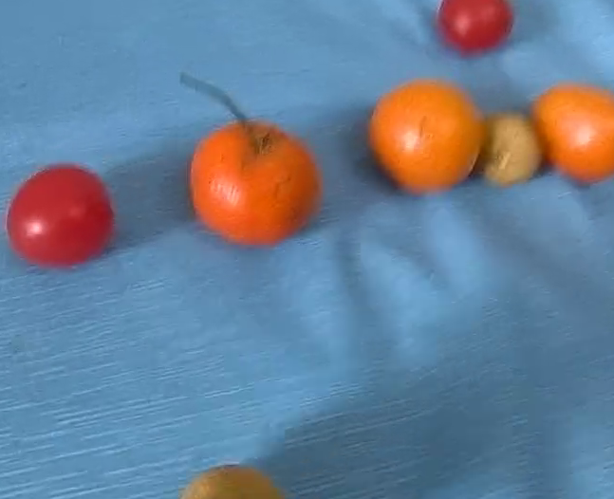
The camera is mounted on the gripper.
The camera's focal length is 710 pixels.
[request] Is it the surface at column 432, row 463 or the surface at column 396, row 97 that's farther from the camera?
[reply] The surface at column 396, row 97
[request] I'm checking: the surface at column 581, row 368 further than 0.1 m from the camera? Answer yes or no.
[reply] Yes
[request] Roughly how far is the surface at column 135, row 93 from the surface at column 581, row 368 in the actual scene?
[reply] 0.171 m
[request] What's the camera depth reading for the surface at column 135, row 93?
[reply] 0.237 m
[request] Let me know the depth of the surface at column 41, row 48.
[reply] 0.244 m
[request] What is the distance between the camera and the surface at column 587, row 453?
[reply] 0.186 m
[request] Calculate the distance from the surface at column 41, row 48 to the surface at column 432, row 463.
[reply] 0.197 m
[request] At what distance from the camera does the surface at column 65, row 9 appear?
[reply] 0.258 m
